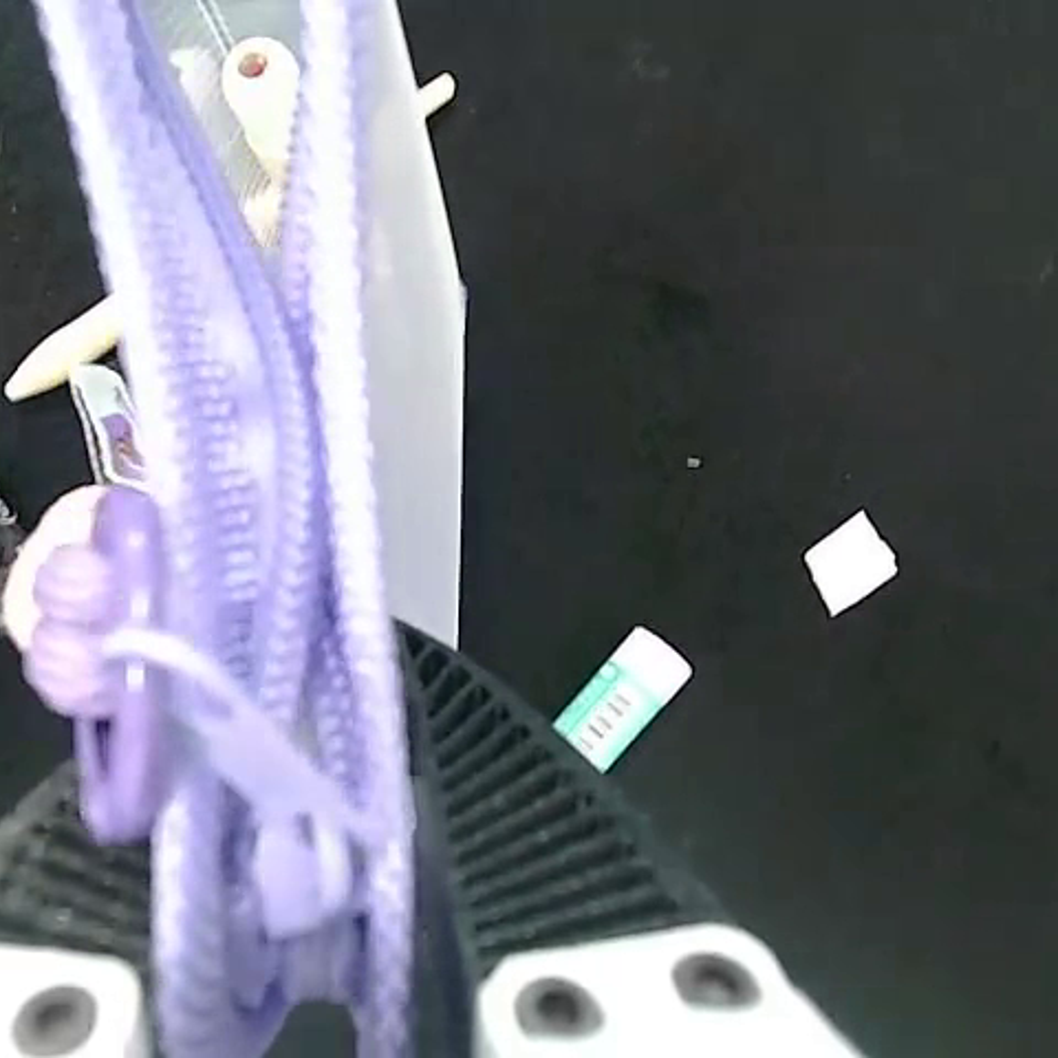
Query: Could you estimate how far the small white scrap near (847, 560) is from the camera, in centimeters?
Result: 30cm
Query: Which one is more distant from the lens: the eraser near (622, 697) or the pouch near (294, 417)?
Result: the eraser
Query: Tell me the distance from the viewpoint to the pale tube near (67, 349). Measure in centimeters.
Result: 26cm
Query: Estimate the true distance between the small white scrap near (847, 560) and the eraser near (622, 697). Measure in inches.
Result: 3in
